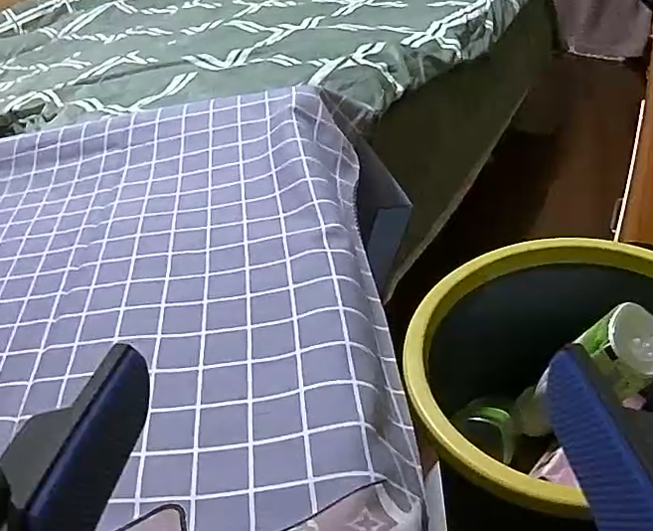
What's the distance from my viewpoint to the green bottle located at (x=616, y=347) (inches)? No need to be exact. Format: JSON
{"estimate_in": 14}
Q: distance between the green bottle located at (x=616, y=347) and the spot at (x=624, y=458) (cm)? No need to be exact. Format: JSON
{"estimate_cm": 30}
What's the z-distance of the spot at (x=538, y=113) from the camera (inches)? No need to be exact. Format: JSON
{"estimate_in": 90}
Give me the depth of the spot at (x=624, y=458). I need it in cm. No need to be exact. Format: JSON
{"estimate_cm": 8}
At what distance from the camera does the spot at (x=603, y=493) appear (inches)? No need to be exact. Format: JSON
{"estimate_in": 4}
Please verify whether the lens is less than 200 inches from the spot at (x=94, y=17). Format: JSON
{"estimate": true}
